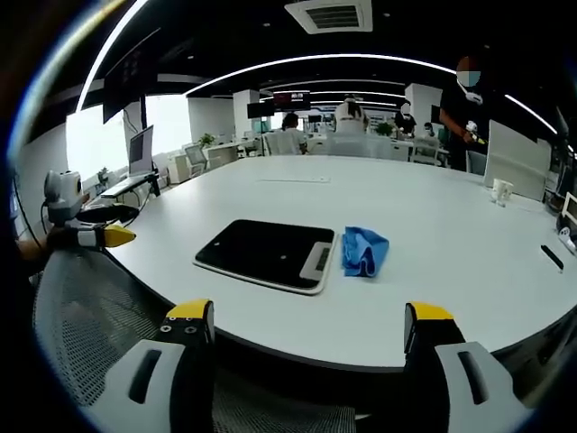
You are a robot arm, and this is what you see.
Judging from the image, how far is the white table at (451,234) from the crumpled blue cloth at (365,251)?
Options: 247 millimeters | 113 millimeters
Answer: 247 millimeters
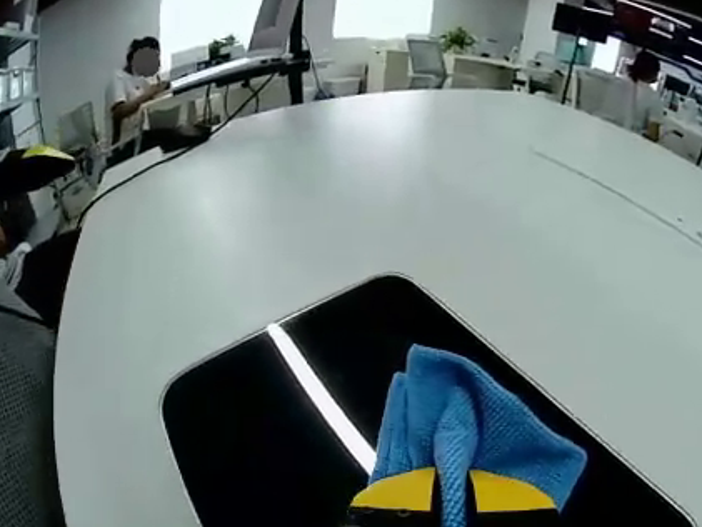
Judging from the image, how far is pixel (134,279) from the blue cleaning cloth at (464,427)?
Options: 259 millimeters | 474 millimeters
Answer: 259 millimeters
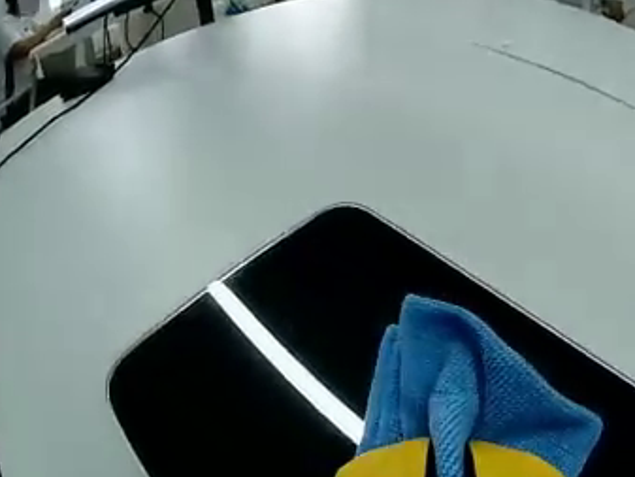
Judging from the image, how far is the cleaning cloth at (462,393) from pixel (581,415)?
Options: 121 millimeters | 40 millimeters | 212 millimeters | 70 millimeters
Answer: 40 millimeters
